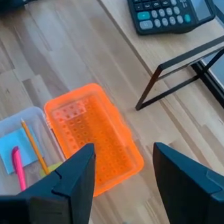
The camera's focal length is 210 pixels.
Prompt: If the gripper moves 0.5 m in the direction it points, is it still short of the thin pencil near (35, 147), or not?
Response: No

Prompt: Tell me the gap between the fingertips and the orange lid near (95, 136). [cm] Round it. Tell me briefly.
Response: The orange lid near (95, 136) sits 36 cm from the gripper's fingertips.

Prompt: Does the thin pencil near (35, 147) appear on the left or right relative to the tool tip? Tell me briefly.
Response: The thin pencil near (35, 147) lies to the gripper's left.

